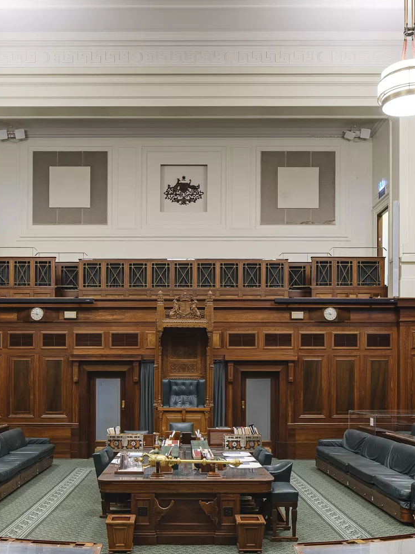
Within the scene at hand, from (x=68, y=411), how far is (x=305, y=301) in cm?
543

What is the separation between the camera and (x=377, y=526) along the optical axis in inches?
278

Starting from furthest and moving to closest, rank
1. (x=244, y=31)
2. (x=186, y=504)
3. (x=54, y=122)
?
(x=54, y=122) > (x=244, y=31) > (x=186, y=504)

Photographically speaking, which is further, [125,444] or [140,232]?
[140,232]

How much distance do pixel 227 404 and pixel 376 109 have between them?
7.15 m

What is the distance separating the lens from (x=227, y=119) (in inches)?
607

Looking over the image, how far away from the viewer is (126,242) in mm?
16241

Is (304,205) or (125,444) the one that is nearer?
(125,444)

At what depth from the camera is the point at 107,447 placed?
28.5 feet

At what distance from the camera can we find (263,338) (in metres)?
13.0

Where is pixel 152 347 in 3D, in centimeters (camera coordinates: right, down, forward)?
(-115, 146, 1291)

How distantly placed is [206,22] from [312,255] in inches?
237

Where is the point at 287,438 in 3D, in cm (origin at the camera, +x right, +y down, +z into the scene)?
(165, 333, 1279)

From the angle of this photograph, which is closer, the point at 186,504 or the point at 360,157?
the point at 186,504

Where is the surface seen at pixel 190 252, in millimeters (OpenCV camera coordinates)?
(-447, -623, 16259)

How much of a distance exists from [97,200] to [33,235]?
192 centimetres

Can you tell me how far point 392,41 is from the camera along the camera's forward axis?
44.9 ft

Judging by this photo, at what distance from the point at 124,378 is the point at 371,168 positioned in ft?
28.1

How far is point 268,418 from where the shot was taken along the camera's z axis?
1324 cm

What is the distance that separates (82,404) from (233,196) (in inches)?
266

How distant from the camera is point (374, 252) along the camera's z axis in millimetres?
16298

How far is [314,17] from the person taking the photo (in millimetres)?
13161

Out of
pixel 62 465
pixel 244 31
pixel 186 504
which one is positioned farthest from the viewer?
pixel 244 31
